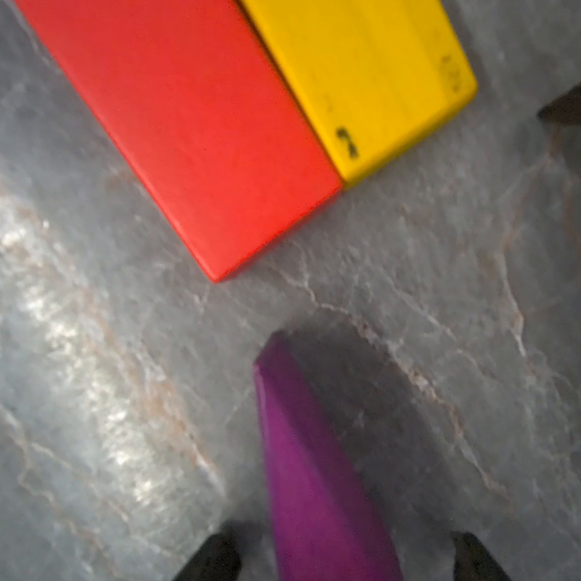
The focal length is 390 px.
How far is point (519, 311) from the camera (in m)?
0.09
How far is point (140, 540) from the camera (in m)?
0.10
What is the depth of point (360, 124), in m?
0.07
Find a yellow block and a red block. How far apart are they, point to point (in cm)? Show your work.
Yellow block: at (370, 59), depth ≈ 6.9 cm
Red block: at (169, 68), depth ≈ 6.5 cm
Gap in the image plane ≈ 3.4 cm
Depth gap = 6.9 - 6.5 = 0.4 cm
Straight-line distance = sqrt(gap in the image plane^2 + depth gap^2) = sqrt(3.4^2 + 0.4^2) = 3.4 cm
